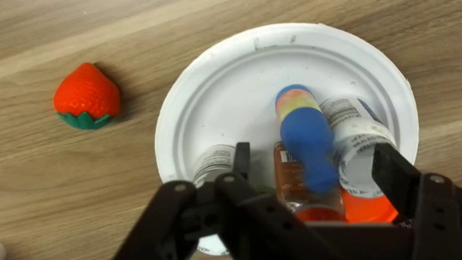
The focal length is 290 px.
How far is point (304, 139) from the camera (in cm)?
17.8
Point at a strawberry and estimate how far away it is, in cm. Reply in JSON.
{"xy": [86, 93], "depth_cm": 20.5}
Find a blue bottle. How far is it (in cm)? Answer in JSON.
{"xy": [305, 129], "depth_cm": 17.9}
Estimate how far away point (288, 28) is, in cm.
20.5
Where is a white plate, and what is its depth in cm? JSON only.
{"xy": [237, 95], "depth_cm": 24.3}
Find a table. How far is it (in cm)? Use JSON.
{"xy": [92, 179], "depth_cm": 27.7}
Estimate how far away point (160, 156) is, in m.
0.245
